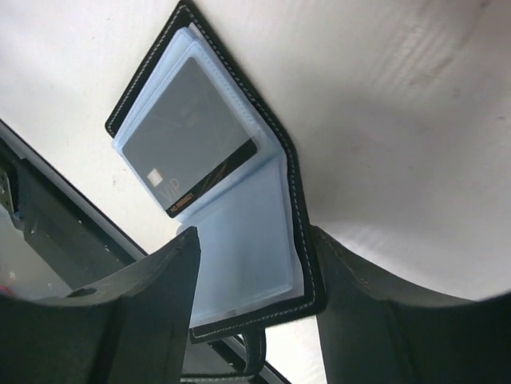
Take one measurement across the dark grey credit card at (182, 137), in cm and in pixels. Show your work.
True size ≈ 5.4 cm
Endpoints: (155, 103), (217, 182)
Size in the image = √((217 − 155)² + (182 − 103)²) = 100 px
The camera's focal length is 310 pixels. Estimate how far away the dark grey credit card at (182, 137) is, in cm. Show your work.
Distance = focal length × true size / size in the image = 310 × 5.4 / 100 = 16.7 cm
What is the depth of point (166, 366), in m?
0.09
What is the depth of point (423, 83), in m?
0.11
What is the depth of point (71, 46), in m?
0.20
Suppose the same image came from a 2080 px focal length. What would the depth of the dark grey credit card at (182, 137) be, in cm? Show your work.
Distance = focal length × true size / size in the image = 2080 × 5.4 / 100 = 112.3 cm
